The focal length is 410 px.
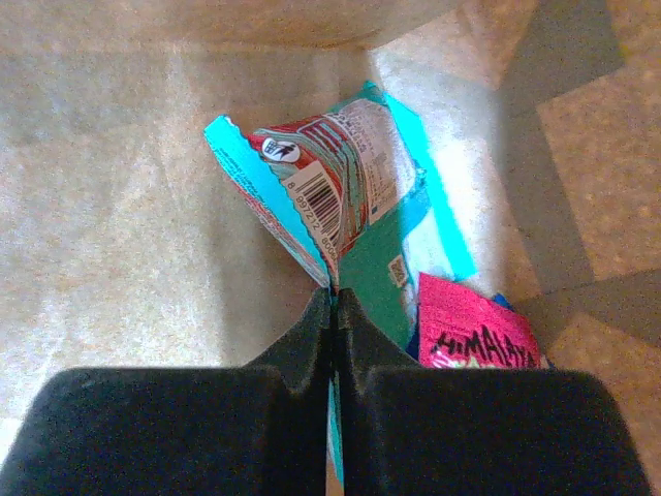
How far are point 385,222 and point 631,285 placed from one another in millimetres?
148

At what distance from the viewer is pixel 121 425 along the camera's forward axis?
0.104 feet

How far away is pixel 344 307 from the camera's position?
4.74 inches

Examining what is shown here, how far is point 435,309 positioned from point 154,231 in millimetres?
147

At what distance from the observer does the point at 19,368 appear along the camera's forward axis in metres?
0.164

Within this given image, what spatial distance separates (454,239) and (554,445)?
8.95 inches

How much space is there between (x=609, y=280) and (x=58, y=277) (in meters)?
0.282

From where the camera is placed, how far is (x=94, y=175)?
17.8 centimetres

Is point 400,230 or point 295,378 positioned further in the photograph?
point 400,230

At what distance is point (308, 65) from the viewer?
225 mm

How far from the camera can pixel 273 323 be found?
208 mm

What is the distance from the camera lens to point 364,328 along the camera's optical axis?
10.4 centimetres

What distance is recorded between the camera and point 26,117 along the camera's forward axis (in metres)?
0.168

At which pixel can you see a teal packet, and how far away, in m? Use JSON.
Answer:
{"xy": [346, 197], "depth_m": 0.159}

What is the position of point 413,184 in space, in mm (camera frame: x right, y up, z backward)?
(43, 39, -228)

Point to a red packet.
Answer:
(470, 333)

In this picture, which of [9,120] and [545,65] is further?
[545,65]

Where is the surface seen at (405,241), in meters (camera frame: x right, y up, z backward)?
(0.037, 0.007, -0.221)

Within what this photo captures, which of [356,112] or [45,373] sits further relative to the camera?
[356,112]
